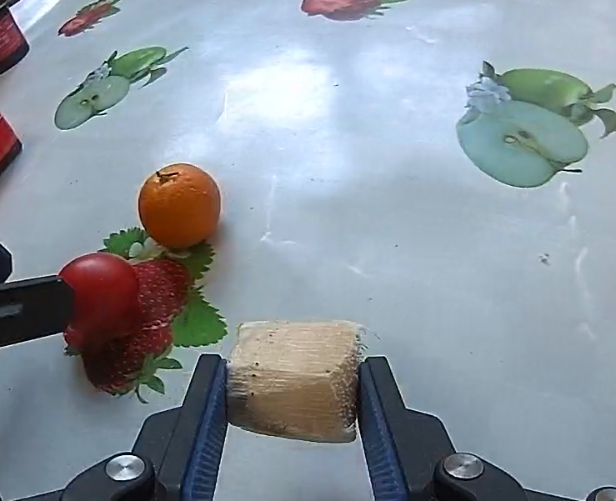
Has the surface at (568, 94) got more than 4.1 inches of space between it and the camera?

yes

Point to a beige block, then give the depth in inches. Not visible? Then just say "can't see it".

(297, 379), 4.4 inches

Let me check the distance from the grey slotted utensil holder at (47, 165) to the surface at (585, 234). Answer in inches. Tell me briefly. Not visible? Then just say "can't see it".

can't see it

